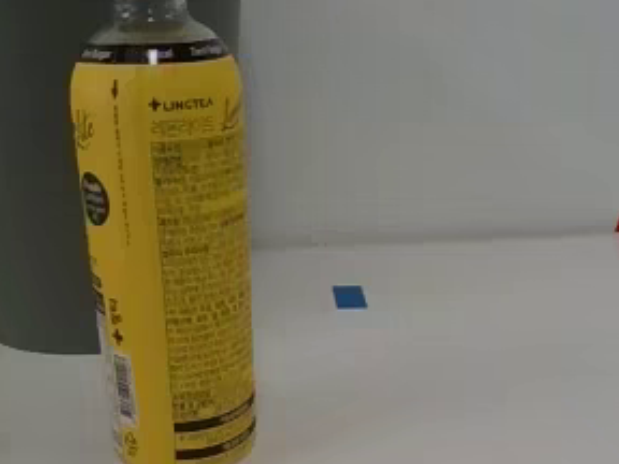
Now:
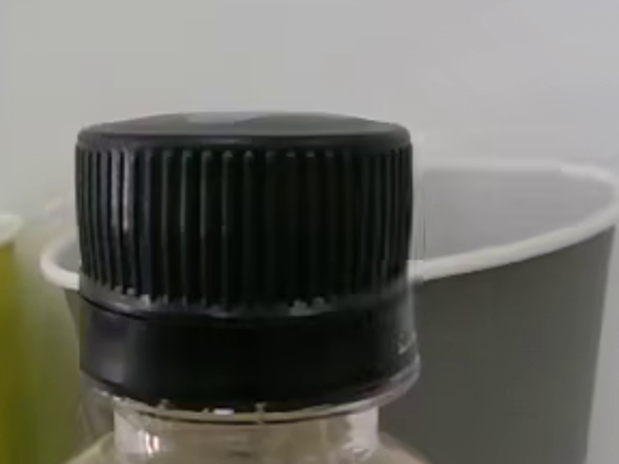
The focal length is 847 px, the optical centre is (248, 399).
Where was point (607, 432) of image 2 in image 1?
[276, 129]
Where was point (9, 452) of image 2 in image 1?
out of view
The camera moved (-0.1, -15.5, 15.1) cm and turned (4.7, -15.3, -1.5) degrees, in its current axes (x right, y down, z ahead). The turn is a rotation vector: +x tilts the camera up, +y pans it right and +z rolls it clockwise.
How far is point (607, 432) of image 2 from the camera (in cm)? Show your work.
Same point in image 1: (276, 129)
Lens distortion: small
Corrected for the turn = (276, 129) rotated by (-4.7, 15.3, 1.5) degrees = (513, 197)
Shift in y = 197 - 432 = -235 px
Pixels from centre = 197 - 399 = -202 px
Depth = (focal length * move down - pixels from centre * move ahead) / shift = (847 * (-15.5) - (-202) * 15.1) / (-235) = (-13128.5 - (-3050.2)) / (-235) = -10078.3 / (-235) = 42.9 cm
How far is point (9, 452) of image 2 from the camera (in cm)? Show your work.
Same point in image 1: out of view, so can't triangulate
Estimated depth ≈ 38.7 cm
